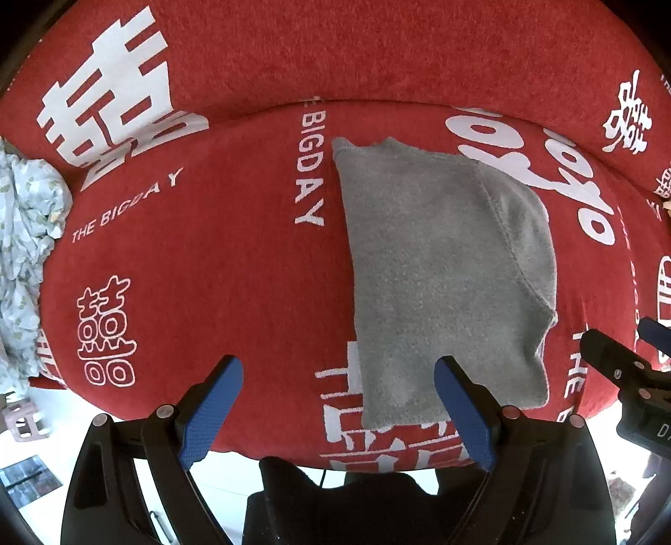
Give me the range from the camera to the point at x=472, y=378. Use centimeters. 20.7
Depth to the point at x=247, y=148, please. Use centimeters. 32.1
State how much farther from the camera the point at x=307, y=219 is than the small grey fleece garment at x=440, y=268. Use centimeters. 7.2
